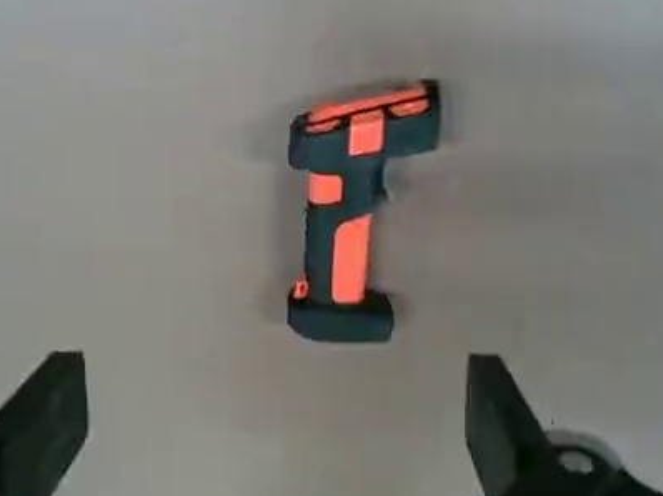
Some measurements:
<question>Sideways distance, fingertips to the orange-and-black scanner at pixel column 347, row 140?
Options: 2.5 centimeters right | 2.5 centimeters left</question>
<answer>2.5 centimeters right</answer>
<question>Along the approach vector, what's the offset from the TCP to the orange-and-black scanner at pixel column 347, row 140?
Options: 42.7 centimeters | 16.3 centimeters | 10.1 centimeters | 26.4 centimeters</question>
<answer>26.4 centimeters</answer>
